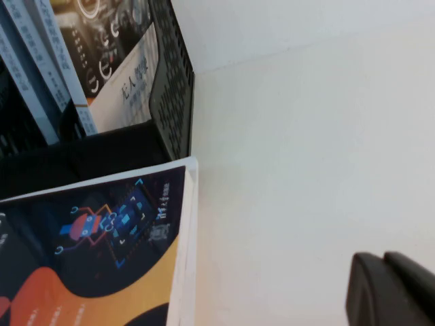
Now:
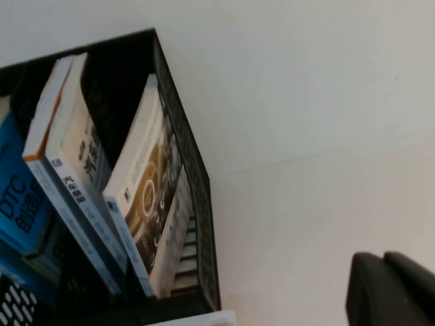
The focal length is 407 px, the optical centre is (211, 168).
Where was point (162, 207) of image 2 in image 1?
[114, 34]
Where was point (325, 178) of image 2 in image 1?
[327, 63]
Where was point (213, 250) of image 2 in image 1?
[185, 122]
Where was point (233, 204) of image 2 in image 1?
[218, 94]
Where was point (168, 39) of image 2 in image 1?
out of view
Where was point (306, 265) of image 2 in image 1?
[297, 135]
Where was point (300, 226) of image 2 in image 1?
[293, 104]
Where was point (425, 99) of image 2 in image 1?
out of view
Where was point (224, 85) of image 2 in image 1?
out of view
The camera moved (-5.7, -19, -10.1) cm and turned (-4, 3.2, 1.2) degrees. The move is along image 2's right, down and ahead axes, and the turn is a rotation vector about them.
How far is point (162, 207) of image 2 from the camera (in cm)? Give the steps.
Match in image 1: (114, 34)
Lens distortion: small
With the camera's turn undone = (114, 34) rotated by (4, -3.2, -1.2) degrees = (84, 2)
Shift in y = 2 - 207 = -205 px
Pixels from centre = 2 - 168 = -166 px
Depth = (focal length × move down - pixels from centre × move ahead) / shift = (407 × (-19) - (-166) × (-10.1)) / (-205) = (-7733 - 1676.6) / (-205) = -9409.6 / (-205) = 45.9 cm
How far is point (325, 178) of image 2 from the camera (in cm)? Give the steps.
Match in image 1: (327, 63)
Lens distortion: small
With the camera's turn undone = (327, 63) rotated by (4, -3.2, -1.2) degrees = (302, 32)
Shift in y = 32 - 178 = -146 px
Pixels from centre = 32 - 168 = -136 px
Depth = (focal length × move down - pixels from centre × move ahead) / shift = (407 × (-19) - (-136) × (-10.1)) / (-146) = (-7733 - 1373.6) / (-146) = -9106.6 / (-146) = 62.4 cm
